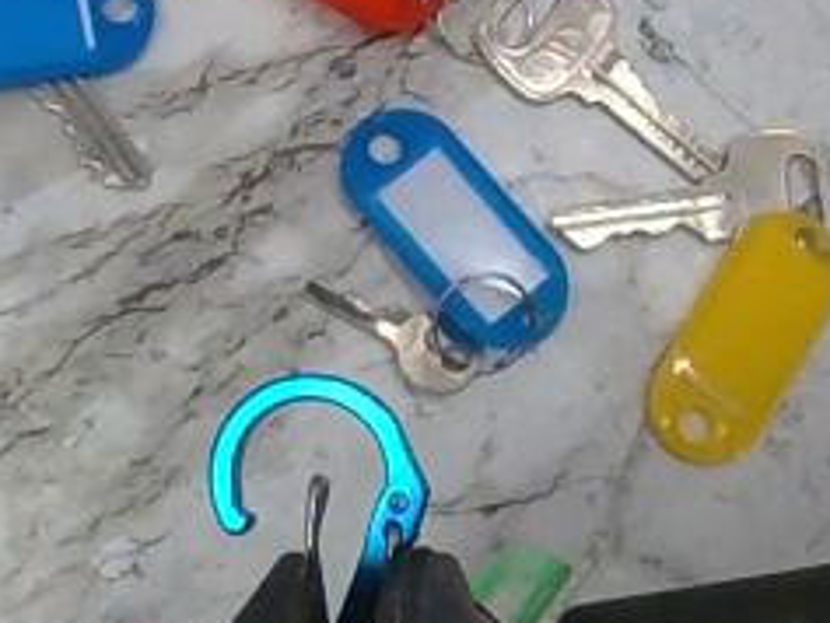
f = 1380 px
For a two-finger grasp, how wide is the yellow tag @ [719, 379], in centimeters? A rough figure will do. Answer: ~2 cm.
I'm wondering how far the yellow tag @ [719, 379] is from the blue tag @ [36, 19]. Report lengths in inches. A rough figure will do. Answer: ~5 in.
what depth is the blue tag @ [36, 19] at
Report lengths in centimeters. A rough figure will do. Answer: ~23 cm.
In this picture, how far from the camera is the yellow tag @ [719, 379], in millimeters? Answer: ~242 mm.
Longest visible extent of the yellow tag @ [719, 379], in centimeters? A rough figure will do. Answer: ~5 cm.
